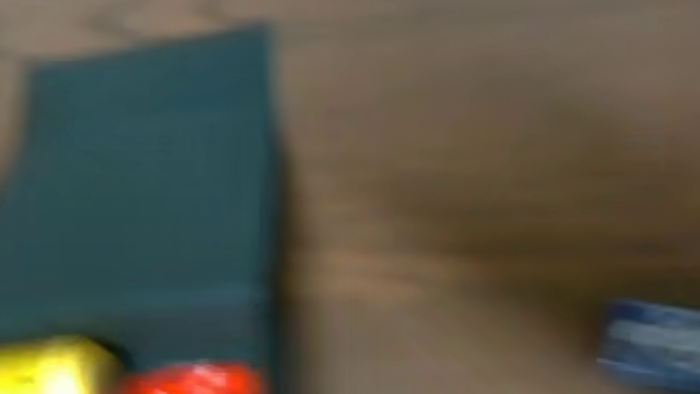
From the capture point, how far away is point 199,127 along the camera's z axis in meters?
0.467

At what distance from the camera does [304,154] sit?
461mm

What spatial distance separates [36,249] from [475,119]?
28.5 cm

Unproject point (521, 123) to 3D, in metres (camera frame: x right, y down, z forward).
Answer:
(0.107, -0.046, 0.457)

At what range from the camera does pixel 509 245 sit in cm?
42.0

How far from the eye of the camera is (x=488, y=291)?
407 millimetres

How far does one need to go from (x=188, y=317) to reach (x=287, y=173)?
147mm

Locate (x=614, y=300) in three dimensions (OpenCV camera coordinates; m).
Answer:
(0.145, 0.058, 0.400)

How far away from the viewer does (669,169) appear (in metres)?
0.433

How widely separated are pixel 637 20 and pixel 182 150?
1.025 ft

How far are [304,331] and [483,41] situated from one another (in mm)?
236

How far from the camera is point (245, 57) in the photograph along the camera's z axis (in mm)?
504

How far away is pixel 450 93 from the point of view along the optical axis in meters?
0.473

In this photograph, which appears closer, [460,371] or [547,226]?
[460,371]

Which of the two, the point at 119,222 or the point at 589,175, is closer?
the point at 119,222

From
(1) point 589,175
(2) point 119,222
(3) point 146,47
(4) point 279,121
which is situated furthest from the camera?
(3) point 146,47

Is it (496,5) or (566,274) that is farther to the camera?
(496,5)

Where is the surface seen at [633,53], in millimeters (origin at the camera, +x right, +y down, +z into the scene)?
(180, -91, 474)

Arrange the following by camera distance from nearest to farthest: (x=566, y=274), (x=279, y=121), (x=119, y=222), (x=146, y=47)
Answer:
(x=119, y=222), (x=566, y=274), (x=279, y=121), (x=146, y=47)

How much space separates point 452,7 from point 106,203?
0.279 m

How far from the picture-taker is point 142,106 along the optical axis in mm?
493

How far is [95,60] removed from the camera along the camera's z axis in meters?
0.519

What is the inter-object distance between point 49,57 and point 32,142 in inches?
3.17
